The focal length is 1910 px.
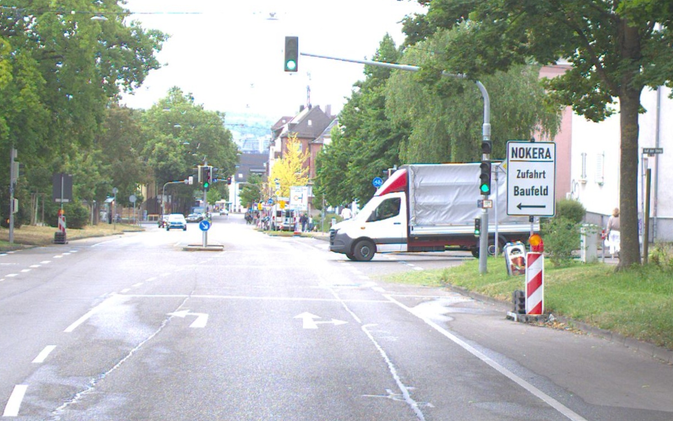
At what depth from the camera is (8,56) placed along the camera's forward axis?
70.7 m

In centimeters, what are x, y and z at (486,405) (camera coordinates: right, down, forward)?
(135, 174, 1717)

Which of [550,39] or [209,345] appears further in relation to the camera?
[550,39]

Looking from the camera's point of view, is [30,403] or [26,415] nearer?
[26,415]

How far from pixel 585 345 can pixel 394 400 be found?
8771 mm

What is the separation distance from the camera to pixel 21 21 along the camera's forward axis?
7699 cm

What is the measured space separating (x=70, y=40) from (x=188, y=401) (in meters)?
57.6

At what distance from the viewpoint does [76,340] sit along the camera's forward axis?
2614 centimetres

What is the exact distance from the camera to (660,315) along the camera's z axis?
89.3 ft

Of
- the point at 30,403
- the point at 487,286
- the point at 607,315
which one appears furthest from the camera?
the point at 487,286

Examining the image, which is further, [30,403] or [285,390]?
[285,390]

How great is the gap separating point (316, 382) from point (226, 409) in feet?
9.80

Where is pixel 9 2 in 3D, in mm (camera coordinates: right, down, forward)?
(-12105, -7627, 70902)

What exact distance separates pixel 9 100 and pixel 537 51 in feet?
117

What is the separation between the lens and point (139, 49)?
7946 centimetres

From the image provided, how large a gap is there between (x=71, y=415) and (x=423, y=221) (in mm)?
47544

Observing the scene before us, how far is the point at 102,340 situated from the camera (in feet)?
85.9

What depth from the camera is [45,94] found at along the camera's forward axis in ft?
234

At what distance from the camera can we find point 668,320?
26134 mm

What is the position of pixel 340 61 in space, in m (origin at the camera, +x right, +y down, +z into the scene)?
(0.09, -3.67, 47.36)

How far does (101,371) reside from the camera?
67.6 ft

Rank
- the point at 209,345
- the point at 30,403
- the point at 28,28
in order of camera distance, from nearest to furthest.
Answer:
the point at 30,403
the point at 209,345
the point at 28,28

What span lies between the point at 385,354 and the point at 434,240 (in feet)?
128
